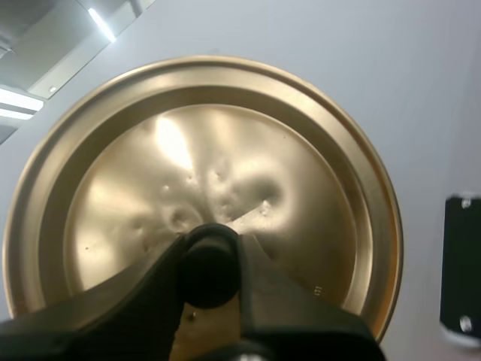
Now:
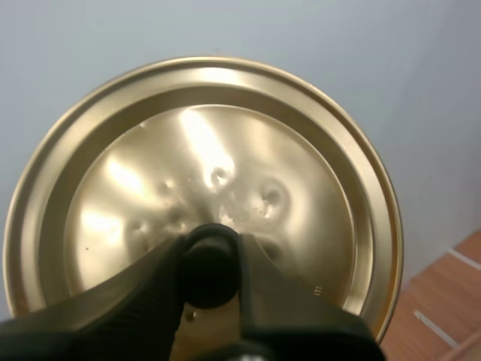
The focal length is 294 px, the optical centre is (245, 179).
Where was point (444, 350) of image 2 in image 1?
out of view
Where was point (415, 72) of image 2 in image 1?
[470, 76]
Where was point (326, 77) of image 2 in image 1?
[378, 113]
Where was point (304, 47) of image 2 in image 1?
[349, 95]
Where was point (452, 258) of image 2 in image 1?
out of view
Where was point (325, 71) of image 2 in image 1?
[375, 109]
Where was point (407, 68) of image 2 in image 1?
[460, 75]
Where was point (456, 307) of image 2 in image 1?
out of view
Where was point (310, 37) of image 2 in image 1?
[352, 86]
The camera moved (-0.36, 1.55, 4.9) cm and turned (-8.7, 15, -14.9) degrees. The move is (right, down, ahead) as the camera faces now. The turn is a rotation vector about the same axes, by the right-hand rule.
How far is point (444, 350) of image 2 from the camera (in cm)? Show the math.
In image 1: out of view, so can't triangulate
Estimated depth: about 49.6 cm
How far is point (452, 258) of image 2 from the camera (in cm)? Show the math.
In image 1: out of view, so can't triangulate
Estimated depth: about 62.0 cm
